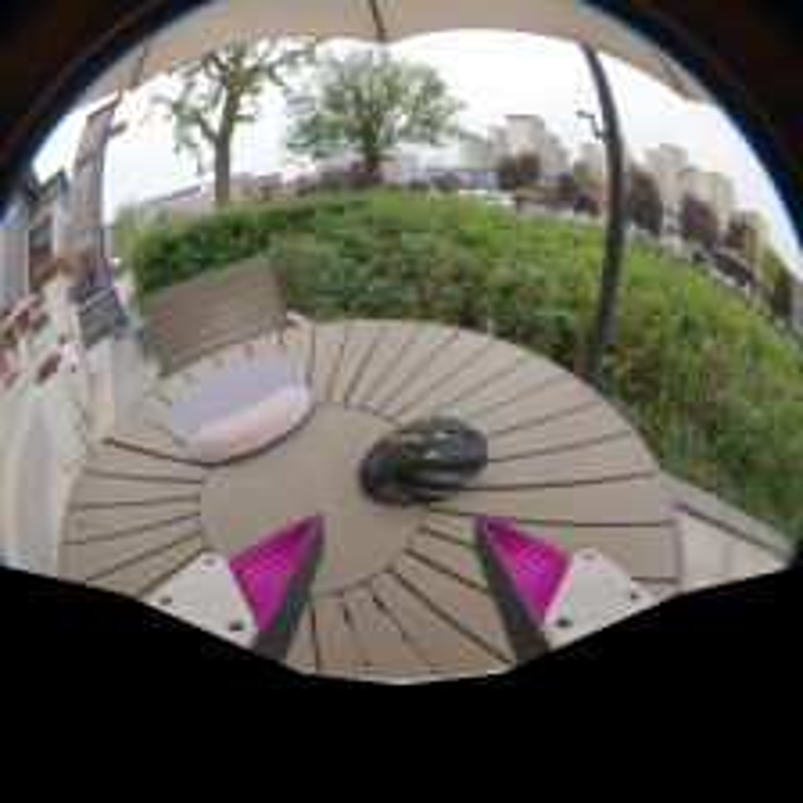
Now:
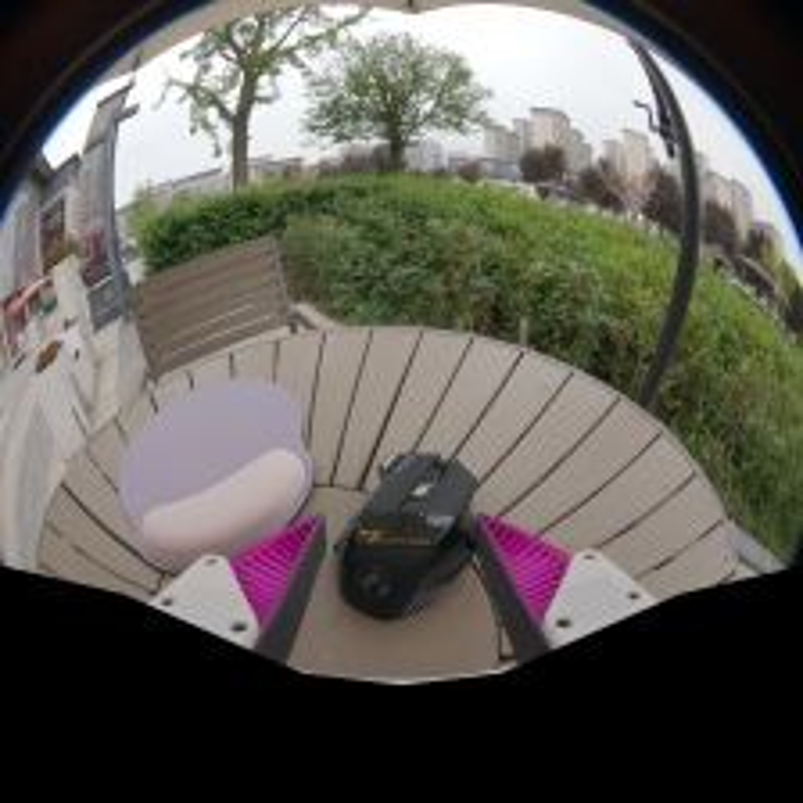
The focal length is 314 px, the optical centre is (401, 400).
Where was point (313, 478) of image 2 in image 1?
[313, 402]
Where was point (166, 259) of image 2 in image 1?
[157, 278]
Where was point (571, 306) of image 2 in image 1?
[531, 305]
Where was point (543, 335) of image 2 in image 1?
[507, 334]
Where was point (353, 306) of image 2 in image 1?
[334, 317]
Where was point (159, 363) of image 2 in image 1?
[170, 364]
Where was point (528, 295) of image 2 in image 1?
[493, 299]
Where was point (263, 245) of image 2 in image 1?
[257, 262]
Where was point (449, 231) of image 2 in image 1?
[421, 244]
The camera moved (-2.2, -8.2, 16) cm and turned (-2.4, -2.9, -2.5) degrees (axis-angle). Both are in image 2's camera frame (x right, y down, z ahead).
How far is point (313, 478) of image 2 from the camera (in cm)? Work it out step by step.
Match in image 1: (313, 402)
Lens distortion: small
With the camera's turn undone = (313, 402) rotated by (2.4, 2.9, 2.5) degrees = (330, 385)
Shift in y = 385 − 478 = -93 px
Pixels from centre = 385 − 400 = -15 px
Depth = (focal length × move down − pixels from centre × move ahead) ÷ shift = (314 × (-8.2) − (-15) × 16) ÷ (-93) = (-2574.8 − (-240)) ÷ (-93) = -2334.8 ÷ (-93) = 25.1 cm
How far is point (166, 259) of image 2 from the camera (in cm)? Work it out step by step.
Match in image 1: (157, 278)
Lens distortion: too large to triangulate
Estimated depth ≈ 214.9 cm
